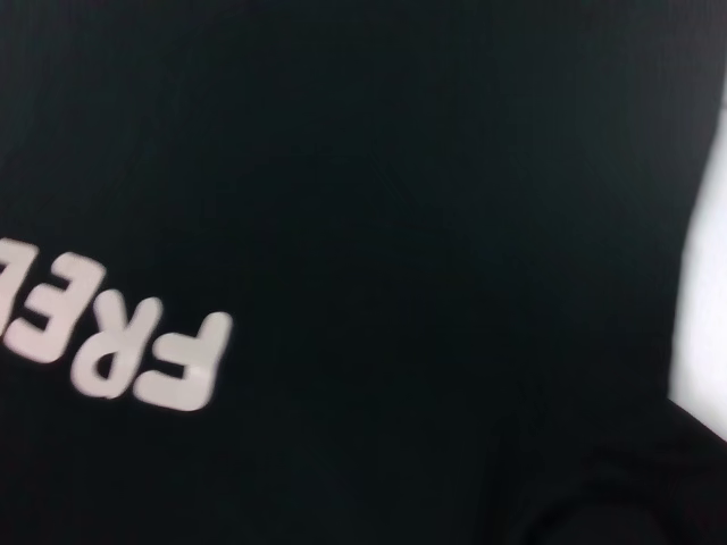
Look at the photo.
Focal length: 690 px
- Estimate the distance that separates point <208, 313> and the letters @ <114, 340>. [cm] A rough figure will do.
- ~5 centimeters.
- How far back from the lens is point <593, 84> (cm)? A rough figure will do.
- ~32 centimeters.
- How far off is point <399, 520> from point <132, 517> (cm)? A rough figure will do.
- ~11 centimeters.
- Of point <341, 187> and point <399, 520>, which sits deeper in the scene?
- Point <341, 187>.
